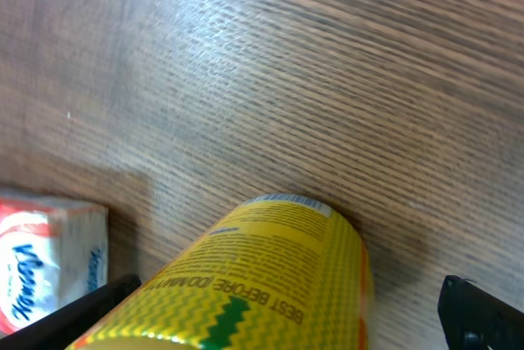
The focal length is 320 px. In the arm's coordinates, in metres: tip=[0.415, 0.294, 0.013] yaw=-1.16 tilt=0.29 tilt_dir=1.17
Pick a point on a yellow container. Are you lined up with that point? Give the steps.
Yellow container: pixel (267, 287)
Going straight down, the gripper lands at: (302, 255)
Offset right in the picture ≈ 0.002 m
Offset up in the picture ≈ 0.020 m (measured parallel to the ground, though from here the point appears below the landing spot)
Picture right, in the arm's axes = (cos(yaw), sin(yaw)) = (cos(-1.16), sin(-1.16)) = (0.399, -0.917)
Picture up, in the arm's axes = (-sin(yaw), cos(yaw)) = (0.917, 0.399)
Move = offset right * picture right + offset up * picture up = 0.002 * (0.399, -0.917) + 0.020 * (0.917, 0.399) = (0.019, 0.006) m
Goal = tip + move = (0.415, 0.294) + (0.019, 0.006) = (0.434, 0.300) m
Length of the move = sqrt(0.019^2 + 0.006^2) = 0.01992 m
Lined up (within 0.02 m)? 0.01992 < 0.02, so yes
